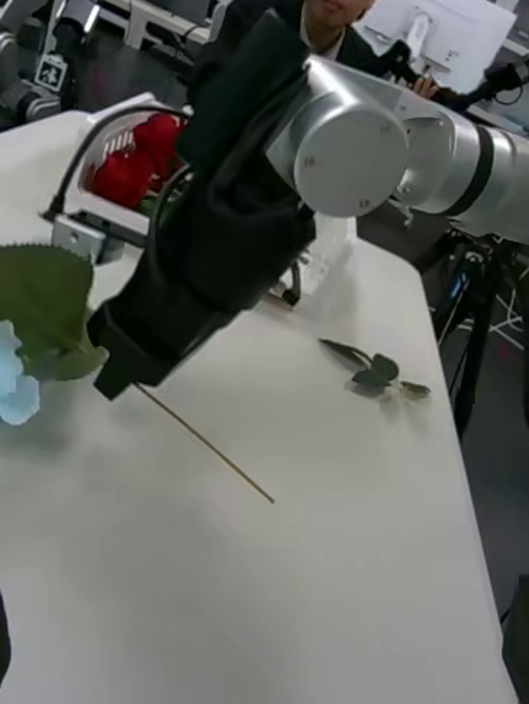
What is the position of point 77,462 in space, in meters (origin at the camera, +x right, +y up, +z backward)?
(-0.140, -0.082, -0.429)

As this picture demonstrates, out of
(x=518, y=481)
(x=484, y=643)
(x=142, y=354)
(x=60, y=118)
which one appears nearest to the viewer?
(x=142, y=354)

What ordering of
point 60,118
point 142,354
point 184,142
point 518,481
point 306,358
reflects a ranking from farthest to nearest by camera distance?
point 518,481
point 60,118
point 306,358
point 142,354
point 184,142

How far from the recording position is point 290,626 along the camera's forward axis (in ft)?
1.305

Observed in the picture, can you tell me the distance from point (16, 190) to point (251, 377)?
39.6 cm

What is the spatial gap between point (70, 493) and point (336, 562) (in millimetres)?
211

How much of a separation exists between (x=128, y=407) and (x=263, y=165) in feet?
0.891

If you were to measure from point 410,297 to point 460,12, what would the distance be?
6.808 feet

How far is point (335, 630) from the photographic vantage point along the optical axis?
40.9 centimetres

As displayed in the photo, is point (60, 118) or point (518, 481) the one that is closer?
point (60, 118)

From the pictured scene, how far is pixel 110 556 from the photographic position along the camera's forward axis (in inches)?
15.08

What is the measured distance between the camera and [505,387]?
262.1 centimetres

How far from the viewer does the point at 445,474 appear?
23.89 inches

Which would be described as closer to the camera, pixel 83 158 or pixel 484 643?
pixel 484 643

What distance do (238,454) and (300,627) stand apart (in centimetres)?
15.3

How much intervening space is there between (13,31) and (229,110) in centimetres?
201.4

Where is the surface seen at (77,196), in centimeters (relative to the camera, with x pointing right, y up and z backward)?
(-23.0, 19.2, -68.4)

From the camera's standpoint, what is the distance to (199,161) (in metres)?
0.300

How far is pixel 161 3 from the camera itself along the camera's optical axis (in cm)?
280.4

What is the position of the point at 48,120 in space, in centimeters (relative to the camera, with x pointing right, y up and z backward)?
(-36.8, 39.5, -93.7)

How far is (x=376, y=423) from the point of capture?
62.9 cm

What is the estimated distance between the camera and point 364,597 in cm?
44.2

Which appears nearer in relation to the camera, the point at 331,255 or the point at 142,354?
the point at 142,354
